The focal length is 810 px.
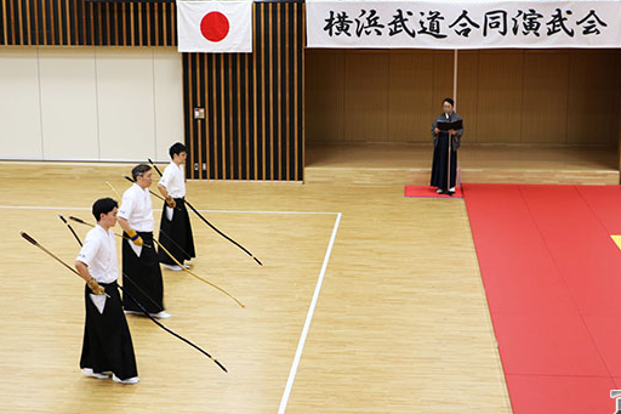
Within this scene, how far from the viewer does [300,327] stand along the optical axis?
26.1 feet

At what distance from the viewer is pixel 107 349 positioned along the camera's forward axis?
21.8 feet

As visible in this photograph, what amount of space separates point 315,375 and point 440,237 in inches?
185

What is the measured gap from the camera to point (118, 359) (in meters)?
6.65

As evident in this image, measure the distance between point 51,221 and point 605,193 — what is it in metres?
8.84

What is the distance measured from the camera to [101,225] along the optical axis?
6.44m

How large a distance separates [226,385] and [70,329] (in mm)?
2087

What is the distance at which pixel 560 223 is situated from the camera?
37.8 feet

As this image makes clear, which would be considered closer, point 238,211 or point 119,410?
point 119,410

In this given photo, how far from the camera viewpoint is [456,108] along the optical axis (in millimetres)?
17593

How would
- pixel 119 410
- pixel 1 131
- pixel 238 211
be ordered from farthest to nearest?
1. pixel 1 131
2. pixel 238 211
3. pixel 119 410

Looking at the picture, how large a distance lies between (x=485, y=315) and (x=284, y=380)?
2.49m

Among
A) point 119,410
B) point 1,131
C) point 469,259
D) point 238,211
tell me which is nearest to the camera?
point 119,410

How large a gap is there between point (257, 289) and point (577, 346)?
3.48 m

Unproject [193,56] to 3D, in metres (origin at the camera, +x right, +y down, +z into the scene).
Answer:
(-2.09, -2.68, 14.58)

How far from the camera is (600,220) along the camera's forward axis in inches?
461

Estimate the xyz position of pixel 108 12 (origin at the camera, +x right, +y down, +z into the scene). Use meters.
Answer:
(-3.59, -3.44, 14.54)

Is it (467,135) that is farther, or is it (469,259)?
(467,135)

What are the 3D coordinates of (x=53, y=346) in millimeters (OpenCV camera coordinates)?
(-2369, 1288, 7517)

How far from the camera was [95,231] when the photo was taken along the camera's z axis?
641cm

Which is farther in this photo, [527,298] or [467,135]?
[467,135]

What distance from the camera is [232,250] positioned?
10.5m

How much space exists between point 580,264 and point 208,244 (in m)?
4.72
